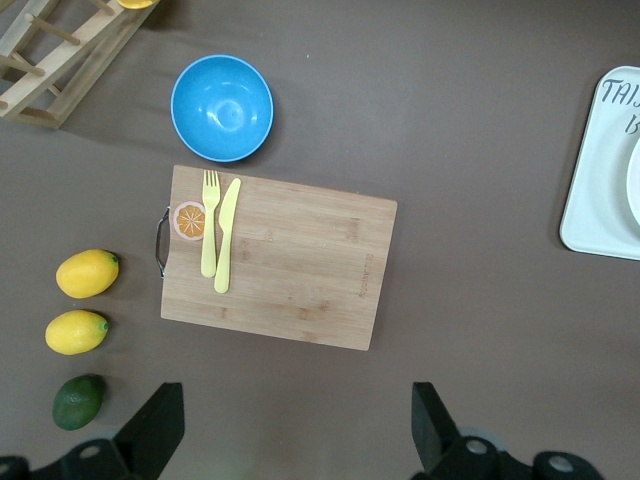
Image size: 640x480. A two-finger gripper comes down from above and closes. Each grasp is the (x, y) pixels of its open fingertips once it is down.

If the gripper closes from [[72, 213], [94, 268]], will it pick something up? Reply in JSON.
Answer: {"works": false, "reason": "finger_hits_object"}

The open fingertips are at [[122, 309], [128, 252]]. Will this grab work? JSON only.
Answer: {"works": false, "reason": "misses"}

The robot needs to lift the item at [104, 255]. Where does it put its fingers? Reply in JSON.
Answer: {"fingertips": [[77, 246], [104, 298]]}

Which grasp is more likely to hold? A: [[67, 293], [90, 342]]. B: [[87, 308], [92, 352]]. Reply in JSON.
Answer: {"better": "B", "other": "finger_hits_object"}

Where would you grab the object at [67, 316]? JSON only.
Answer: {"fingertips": [[62, 306], [97, 353]]}

